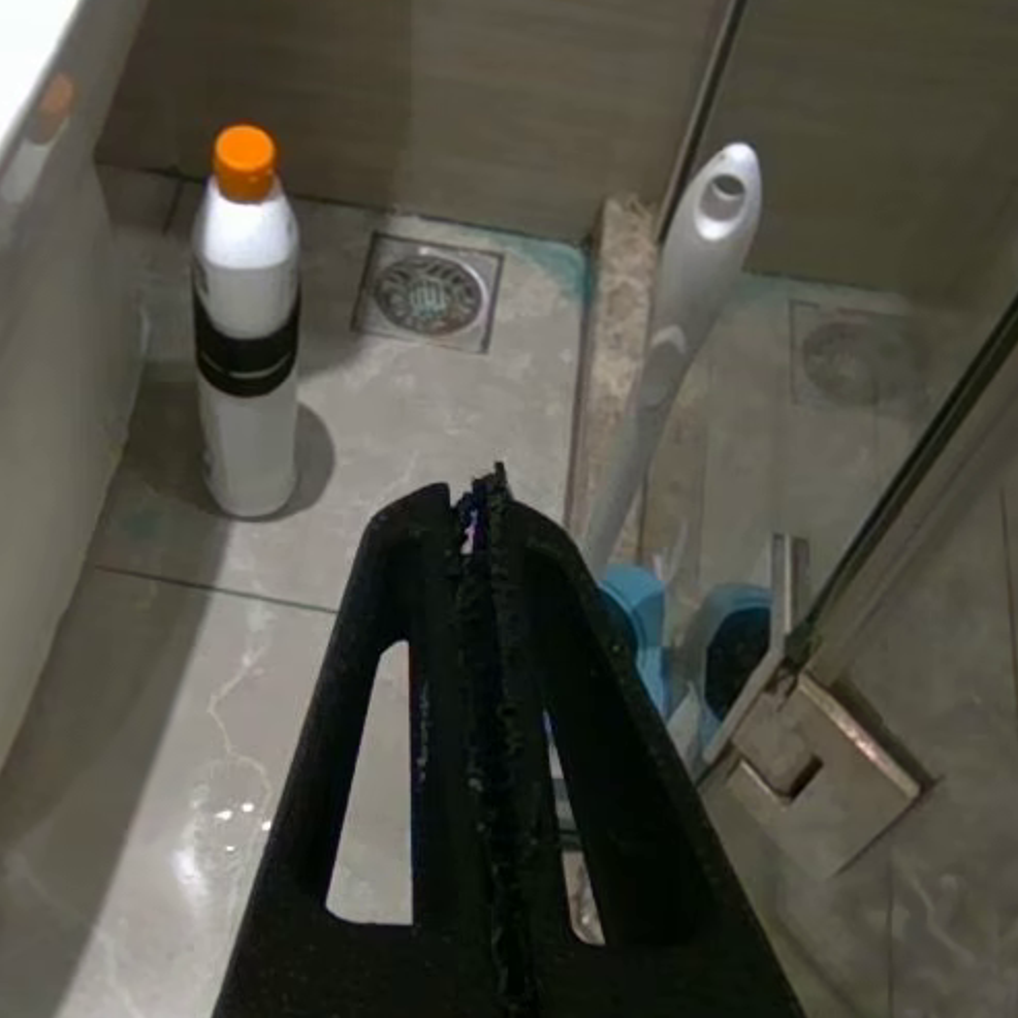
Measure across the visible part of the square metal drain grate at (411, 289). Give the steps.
True span ~ 9.8 cm
Edge pixels: (362, 280), (492, 304)
Span in the image = sqrt((492 - 362)**2 + (304 - 280)**2) = 132 px
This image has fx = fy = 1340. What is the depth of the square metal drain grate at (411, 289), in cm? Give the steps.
Depth = focal length * true span / span in the image = 1340 * 9.8 / 132 = 99.5 cm
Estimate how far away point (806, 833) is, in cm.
49.1
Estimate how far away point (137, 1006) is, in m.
0.719
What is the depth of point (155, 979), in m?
0.726
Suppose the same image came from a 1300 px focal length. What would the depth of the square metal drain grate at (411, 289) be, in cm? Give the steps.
Depth = focal length * true span / span in the image = 1300 * 9.8 / 132 = 96.5 cm
